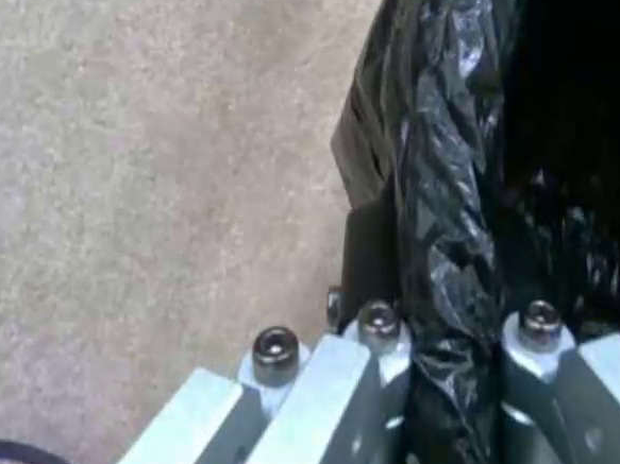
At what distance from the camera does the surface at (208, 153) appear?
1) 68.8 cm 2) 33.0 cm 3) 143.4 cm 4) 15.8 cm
2)
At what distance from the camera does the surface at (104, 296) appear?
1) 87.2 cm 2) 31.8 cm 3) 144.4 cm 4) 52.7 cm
2)
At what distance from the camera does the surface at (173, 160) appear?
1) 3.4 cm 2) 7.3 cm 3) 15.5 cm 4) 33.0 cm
4)
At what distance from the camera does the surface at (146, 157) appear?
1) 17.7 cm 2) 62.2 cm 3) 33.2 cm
3)
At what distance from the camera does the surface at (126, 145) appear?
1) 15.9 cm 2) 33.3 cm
2)
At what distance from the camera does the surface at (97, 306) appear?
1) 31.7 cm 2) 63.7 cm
1)
